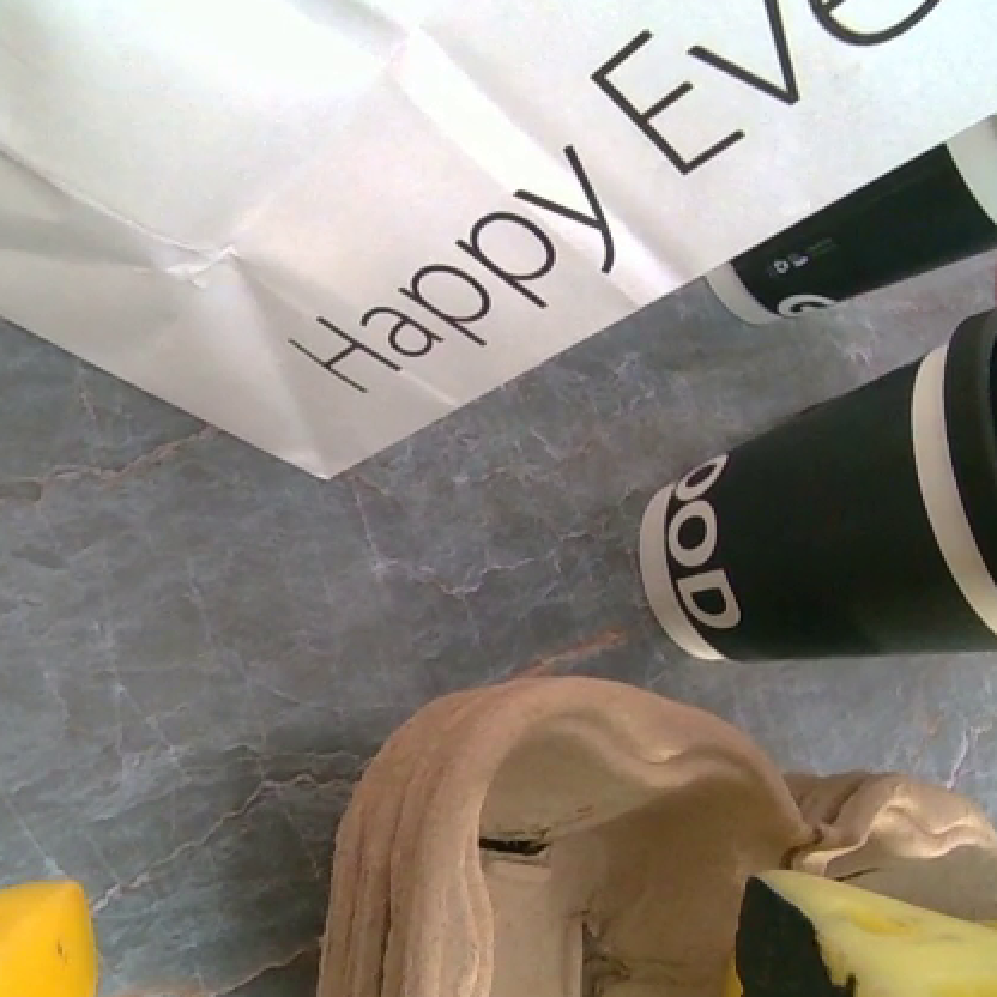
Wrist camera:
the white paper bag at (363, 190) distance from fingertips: 4in
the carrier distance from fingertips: 5in
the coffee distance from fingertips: 7in
